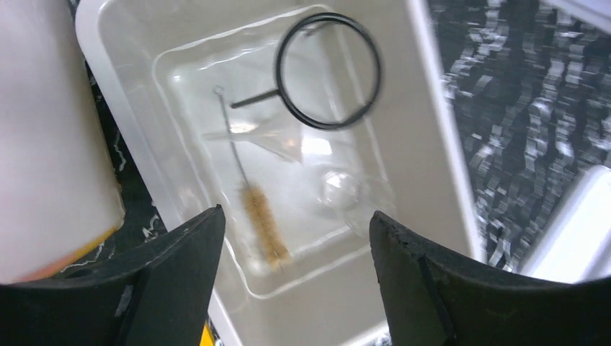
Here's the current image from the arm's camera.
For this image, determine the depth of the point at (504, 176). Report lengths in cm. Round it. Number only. 43
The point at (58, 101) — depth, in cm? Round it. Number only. 16
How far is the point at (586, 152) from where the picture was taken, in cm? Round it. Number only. 46
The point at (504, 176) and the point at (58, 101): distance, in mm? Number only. 492
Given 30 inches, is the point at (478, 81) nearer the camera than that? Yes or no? Yes.
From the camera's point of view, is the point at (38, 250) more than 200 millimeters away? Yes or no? No.
